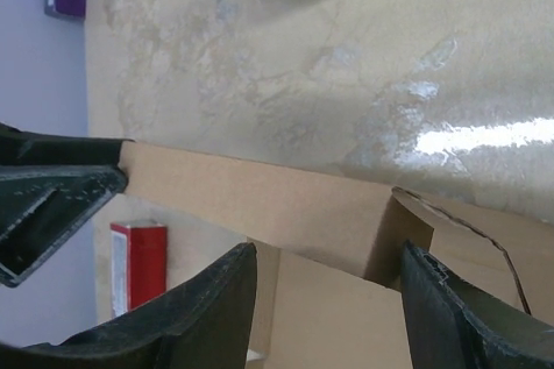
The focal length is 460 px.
Ignoring sideways offset, the cardboard at [329, 362] is ahead of the fingertips along the gripper's axis by 0.04 m.
